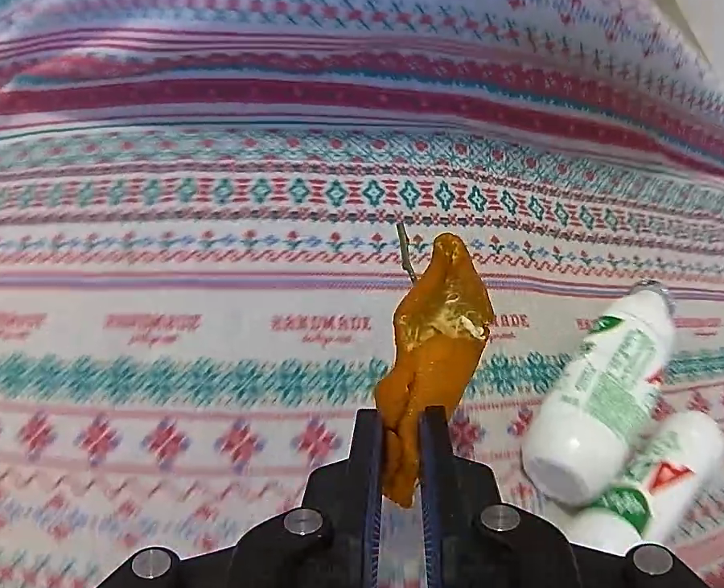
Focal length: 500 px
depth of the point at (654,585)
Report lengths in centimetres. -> It's 5.7 centimetres away.
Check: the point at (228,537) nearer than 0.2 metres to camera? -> yep
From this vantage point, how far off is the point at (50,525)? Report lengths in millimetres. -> Depth: 151 millimetres.
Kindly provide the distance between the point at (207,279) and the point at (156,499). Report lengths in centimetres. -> My estimate is 9.6 centimetres.
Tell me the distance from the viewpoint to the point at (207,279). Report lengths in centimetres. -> I'd say 21.3 centimetres.
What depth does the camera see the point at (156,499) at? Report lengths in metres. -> 0.166 metres, roughly.
